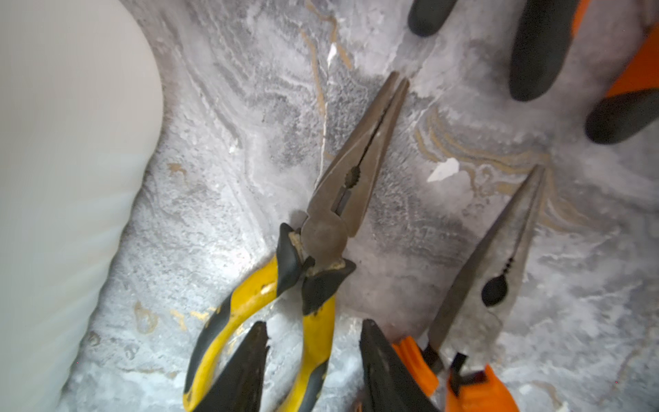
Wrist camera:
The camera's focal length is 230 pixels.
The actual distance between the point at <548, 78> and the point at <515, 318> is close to 0.09 meters.
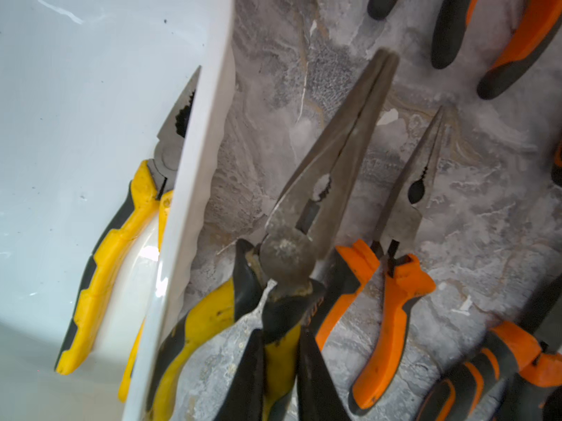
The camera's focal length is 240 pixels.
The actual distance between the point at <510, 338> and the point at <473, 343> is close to 0.02 meters.
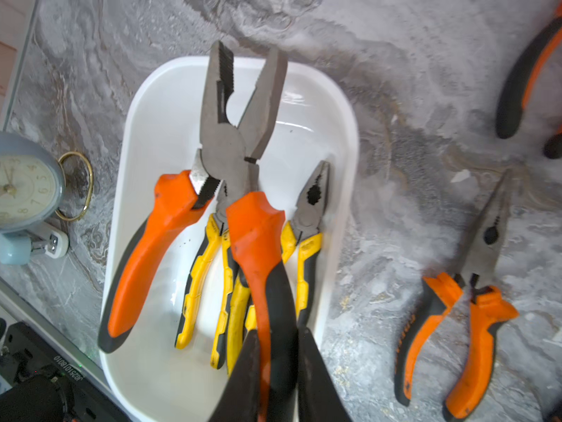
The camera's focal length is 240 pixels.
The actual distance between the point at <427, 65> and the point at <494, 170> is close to 0.09 meters.
